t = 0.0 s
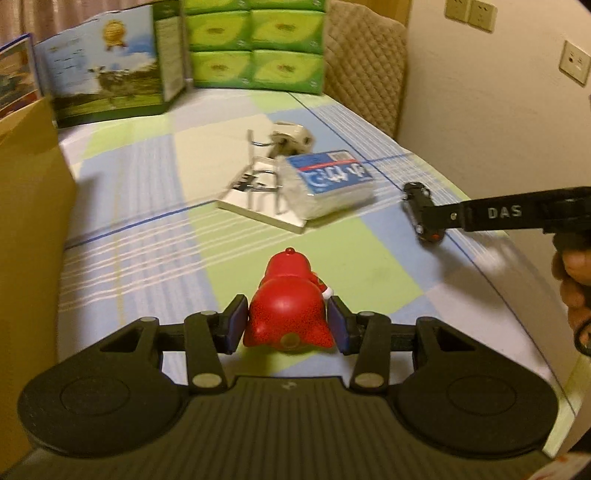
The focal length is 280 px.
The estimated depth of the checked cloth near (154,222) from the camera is 23.7 cm.
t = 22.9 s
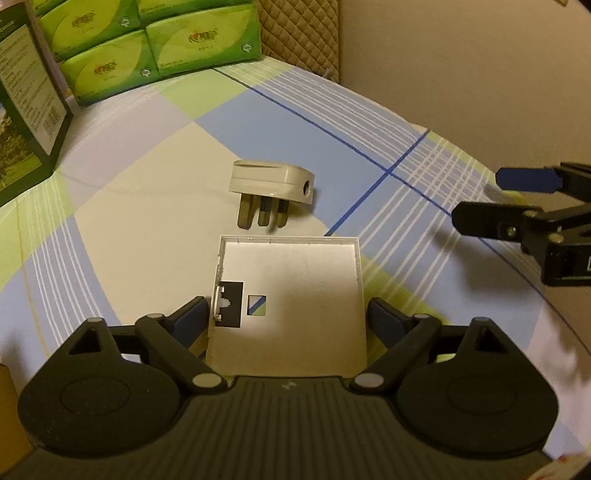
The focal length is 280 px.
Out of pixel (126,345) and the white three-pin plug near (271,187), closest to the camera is pixel (126,345).
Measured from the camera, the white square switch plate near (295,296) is 16.1 cm away.
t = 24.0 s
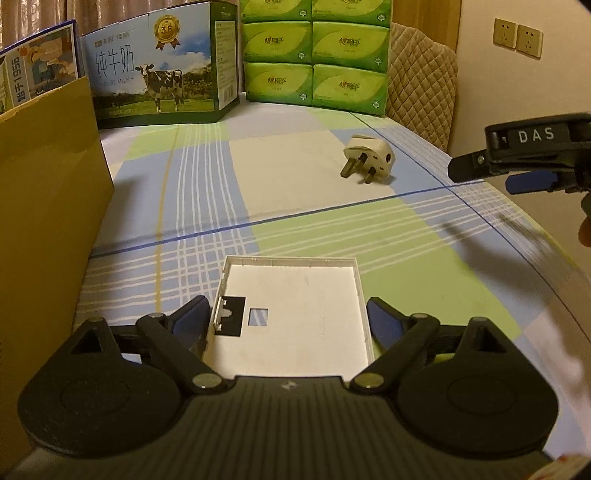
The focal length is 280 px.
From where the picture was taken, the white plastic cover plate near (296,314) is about 15.0 cm away.
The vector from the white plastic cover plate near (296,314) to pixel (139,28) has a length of 45.5 cm.
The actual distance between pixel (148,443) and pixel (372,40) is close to 50.2 cm.
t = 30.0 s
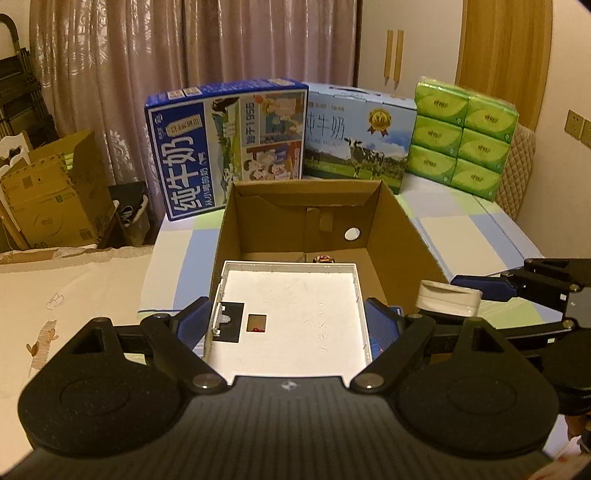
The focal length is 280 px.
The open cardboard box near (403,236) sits 31.6 cm from the camera.
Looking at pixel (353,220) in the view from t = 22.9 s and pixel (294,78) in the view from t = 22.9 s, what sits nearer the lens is pixel (353,220) in the view from t = 22.9 s.
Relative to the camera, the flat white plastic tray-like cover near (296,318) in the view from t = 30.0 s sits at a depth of 14.7 cm.
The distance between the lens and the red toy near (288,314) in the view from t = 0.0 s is 12.5 cm.
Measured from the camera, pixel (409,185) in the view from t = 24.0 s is 27.5 cm away.
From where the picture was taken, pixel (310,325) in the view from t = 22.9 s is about 15.2 cm away.
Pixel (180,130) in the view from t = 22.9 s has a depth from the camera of 23.2 cm.
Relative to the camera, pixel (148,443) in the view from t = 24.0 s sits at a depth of 3.7 cm.
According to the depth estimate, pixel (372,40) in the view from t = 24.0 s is 35.0 cm from the camera.
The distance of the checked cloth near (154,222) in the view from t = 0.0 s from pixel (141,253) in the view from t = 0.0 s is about 3.8 cm.
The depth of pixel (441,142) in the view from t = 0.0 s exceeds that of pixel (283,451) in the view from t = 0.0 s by 72.6 cm.
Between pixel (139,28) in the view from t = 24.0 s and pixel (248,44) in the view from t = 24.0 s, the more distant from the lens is pixel (248,44) in the view from t = 24.0 s.
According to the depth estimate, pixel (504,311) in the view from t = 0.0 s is 19.2 cm from the camera.
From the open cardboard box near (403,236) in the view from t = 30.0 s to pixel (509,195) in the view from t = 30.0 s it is 84.5 cm.
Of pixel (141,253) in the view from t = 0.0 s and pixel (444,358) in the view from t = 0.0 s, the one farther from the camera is pixel (141,253) in the view from t = 0.0 s.
